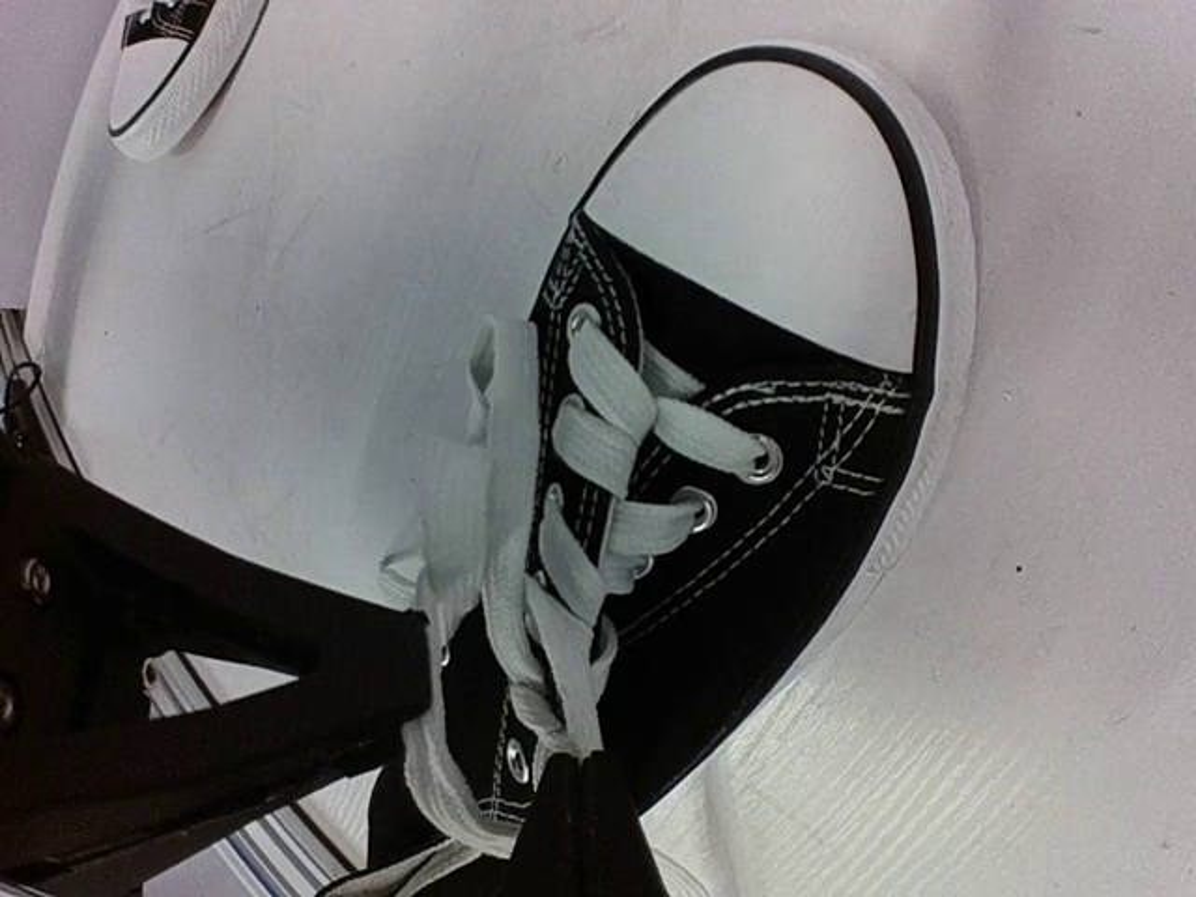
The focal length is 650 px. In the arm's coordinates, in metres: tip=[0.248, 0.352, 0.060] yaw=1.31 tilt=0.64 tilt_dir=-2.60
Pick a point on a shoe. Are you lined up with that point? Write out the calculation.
Shoe: at (180, 45)
Going straight down, the gripper lands at: (677, 692)
Offset right in the image ~ -0.222 m
Offset up in the image ~ 0.232 m
Image right, in the arm's axes = (cos(yaw), sin(yaw)) = (cos(1.31), sin(1.31)) = (0.258, 0.966)
Image up, in the arm's axes = (-sin(yaw), cos(yaw)) = (-0.966, 0.258)
Move = offset right * image right + offset up * image up = -0.222 * (0.258, 0.966) + 0.232 * (-0.966, 0.258) = (-0.281, -0.155) m
New position = tip + move = (0.248, 0.352) + (-0.281, -0.155) = (-0.033, 0.197) m
Distance to move = sqrt((-0.281)**2 + (-0.155)**2) = 0.321 m
Lined up (within 0.02 m)? 0.321 >= 0.02, so no
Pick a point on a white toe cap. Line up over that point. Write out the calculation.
White toe cap: at (757, 185)
Going straight down, the gripper lands at: (677, 692)
Offset right in the image ~ 0.019 m
Offset up in the image ~ 0.094 m
Image right, in the arm's axes = (cos(yaw), sin(yaw)) = (cos(1.31), sin(1.31)) = (0.258, 0.966)
Image up, in the arm's axes = (-sin(yaw), cos(yaw)) = (-0.966, 0.258)
Move = offset right * image right + offset up * image up = 0.019 * (0.258, 0.966) + 0.094 * (-0.966, 0.258) = (-0.086, 0.043) m
New position = tip + move = (0.248, 0.352) + (-0.086, 0.043) = (0.162, 0.395) m
Distance to move = sqrt((-0.086)**2 + 0.043**2) = 0.096 m
Lined up already (within 0.02 m)? 0.096 >= 0.02, so no
